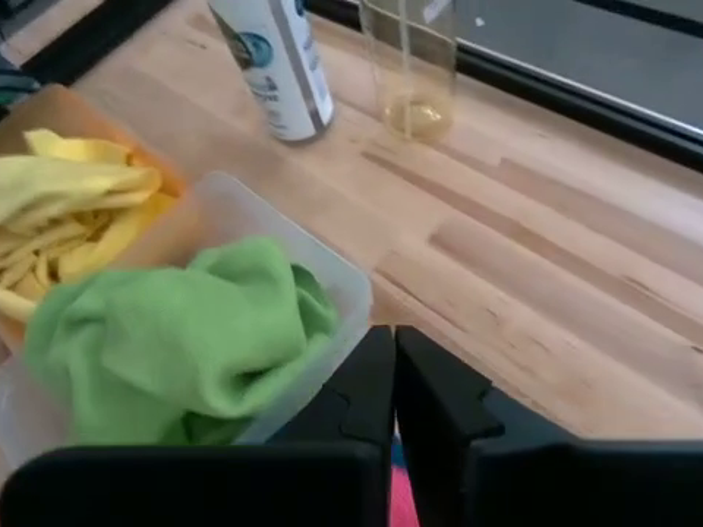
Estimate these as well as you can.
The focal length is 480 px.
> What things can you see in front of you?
I can see a green cloth in a clear plastic bin, yellow material in an orange bin, a white can, a clear yellowish container and a wooden surface, with my black gripper at the bottom.
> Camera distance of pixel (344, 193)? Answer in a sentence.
Looking through the camera, pixel (344, 193) is about 45.4 cm away.
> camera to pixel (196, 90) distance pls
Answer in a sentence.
From where the picture was taken, pixel (196, 90) is about 56.7 cm away.
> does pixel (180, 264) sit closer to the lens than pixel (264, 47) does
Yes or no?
no
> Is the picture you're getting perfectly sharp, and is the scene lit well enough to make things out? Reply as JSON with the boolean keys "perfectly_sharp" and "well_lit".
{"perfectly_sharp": false, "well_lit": true}
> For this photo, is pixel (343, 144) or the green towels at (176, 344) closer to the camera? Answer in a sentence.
Between pixel (343, 144) and the green towels at (176, 344), the one closer to the camera is the green towels at (176, 344).
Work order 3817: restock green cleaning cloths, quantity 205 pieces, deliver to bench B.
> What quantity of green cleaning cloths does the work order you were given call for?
205 pieces
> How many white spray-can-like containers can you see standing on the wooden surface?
There is one white can standing on the wooden surface.
